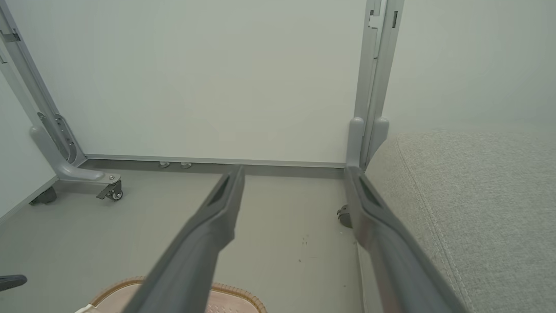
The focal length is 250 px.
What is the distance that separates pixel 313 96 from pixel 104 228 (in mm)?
701

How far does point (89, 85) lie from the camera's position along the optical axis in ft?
2.467

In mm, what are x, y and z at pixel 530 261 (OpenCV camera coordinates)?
(215, 90, 201)

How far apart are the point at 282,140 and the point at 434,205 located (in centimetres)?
52.4

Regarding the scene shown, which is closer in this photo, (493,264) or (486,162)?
(493,264)

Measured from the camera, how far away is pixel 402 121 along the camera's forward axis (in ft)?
2.247

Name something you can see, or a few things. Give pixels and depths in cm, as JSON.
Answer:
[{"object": "seat", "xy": [510, 213], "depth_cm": 24.1}, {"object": "basket", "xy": [243, 301], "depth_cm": 39.4}]

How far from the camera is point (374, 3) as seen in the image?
547 millimetres

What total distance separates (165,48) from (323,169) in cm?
60.8

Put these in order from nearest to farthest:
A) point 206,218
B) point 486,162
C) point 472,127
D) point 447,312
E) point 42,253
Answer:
point 447,312
point 206,218
point 486,162
point 472,127
point 42,253

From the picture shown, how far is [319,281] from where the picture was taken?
1.815ft

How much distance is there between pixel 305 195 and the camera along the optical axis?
0.780m

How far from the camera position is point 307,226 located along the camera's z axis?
68.4cm

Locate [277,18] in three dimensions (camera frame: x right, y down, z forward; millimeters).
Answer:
(-2, -328, 588)

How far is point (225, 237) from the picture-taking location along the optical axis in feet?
0.282

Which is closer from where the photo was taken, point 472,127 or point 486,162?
point 486,162

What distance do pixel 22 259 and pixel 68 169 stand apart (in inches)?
10.71

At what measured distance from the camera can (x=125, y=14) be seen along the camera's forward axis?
2.047 ft
